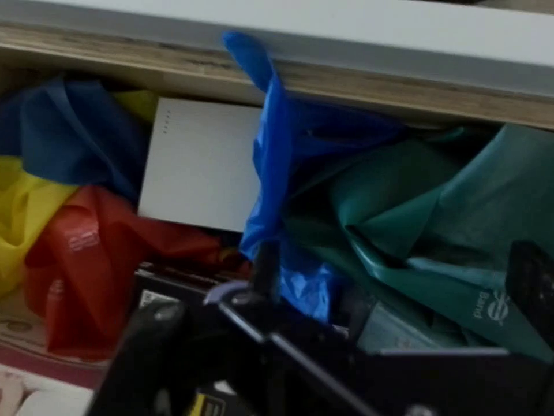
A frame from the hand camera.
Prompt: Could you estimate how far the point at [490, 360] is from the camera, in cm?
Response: 9.0 centimeters

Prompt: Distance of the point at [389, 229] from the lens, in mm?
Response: 186 millimeters

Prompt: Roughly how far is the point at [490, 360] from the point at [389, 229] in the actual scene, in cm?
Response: 10.0 centimeters

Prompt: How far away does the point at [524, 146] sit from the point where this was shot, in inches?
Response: 6.3 inches

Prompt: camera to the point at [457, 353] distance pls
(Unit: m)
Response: 0.093 meters

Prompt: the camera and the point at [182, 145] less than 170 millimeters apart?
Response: Nope

